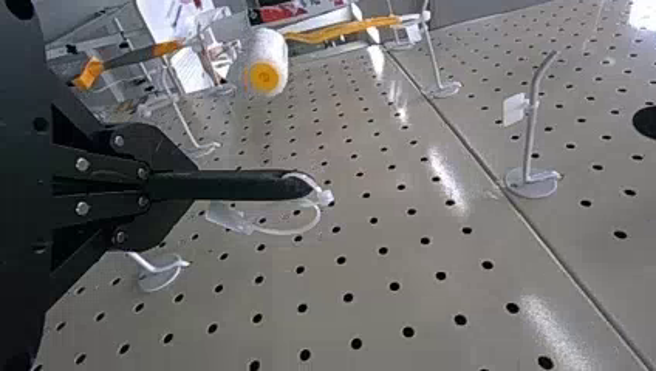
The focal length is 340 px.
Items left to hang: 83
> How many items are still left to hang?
83 items
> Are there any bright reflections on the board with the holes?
Yes, there are shiny patches of glare on its surface.
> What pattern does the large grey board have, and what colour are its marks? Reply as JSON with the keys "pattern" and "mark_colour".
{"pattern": "rows of round holes", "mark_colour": "black"}
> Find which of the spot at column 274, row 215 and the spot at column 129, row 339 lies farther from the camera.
the spot at column 274, row 215
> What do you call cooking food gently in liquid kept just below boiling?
Simmering
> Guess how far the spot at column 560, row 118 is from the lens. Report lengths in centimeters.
29.9 cm
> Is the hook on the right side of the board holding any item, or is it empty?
It is empty, with just a small white tag on it.
